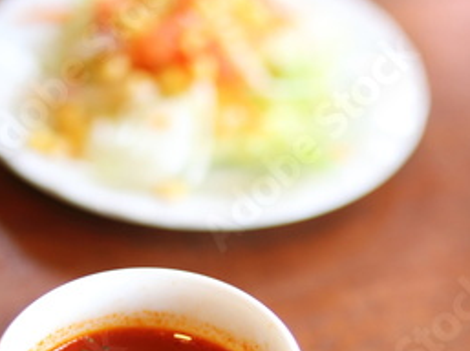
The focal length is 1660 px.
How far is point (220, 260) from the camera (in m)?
0.718
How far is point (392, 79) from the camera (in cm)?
82.3
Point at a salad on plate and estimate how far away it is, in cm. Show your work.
Pixel: (181, 81)
Opposite edges: (35, 85), (331, 77)
Apparent size = √((331 - 35)² + (85 - 77)²) = 296 px
Actual size ≈ 14.4 cm
Distance = focal length × actual size / apparent size = 1660 × 14.4 / 296 = 80.8 cm
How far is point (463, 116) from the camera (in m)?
0.821
